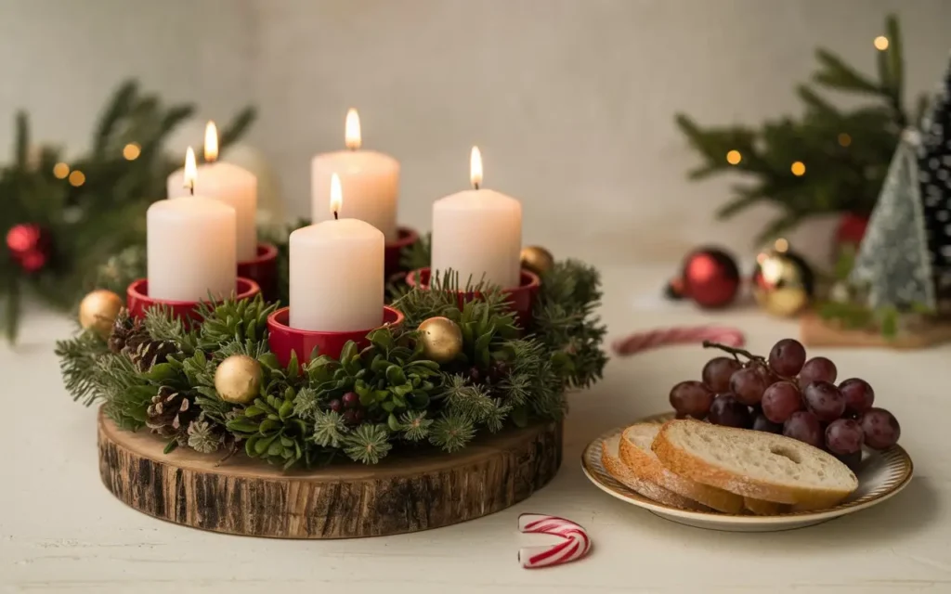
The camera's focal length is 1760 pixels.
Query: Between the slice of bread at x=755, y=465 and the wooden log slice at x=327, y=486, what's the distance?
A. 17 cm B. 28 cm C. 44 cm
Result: B
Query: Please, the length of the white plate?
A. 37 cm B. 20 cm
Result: B
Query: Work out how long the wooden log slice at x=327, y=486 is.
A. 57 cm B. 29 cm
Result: B
